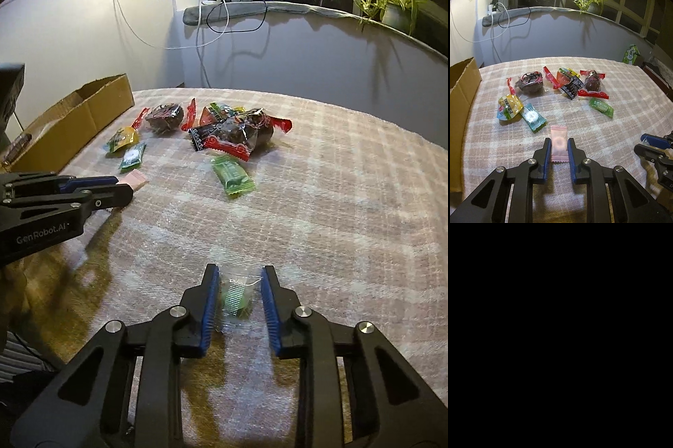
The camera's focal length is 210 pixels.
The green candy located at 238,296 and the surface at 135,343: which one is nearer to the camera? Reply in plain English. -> The green candy located at 238,296 and the surface at 135,343 differ in depth, and the closer of them is the surface at 135,343.
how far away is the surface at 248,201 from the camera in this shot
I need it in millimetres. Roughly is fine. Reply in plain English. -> Measured from the camera, the surface at 248,201 is 171mm away.
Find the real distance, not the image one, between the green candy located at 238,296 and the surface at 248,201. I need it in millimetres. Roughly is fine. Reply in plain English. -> The direct distance between the green candy located at 238,296 and the surface at 248,201 works out to 81mm.
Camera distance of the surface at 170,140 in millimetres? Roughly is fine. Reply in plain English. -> From where the picture was taken, the surface at 170,140 is about 233mm away.
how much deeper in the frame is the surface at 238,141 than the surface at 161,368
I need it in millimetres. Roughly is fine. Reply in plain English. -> Subtracting the depth of the surface at 161,368 from that of the surface at 238,141 gives 134mm.
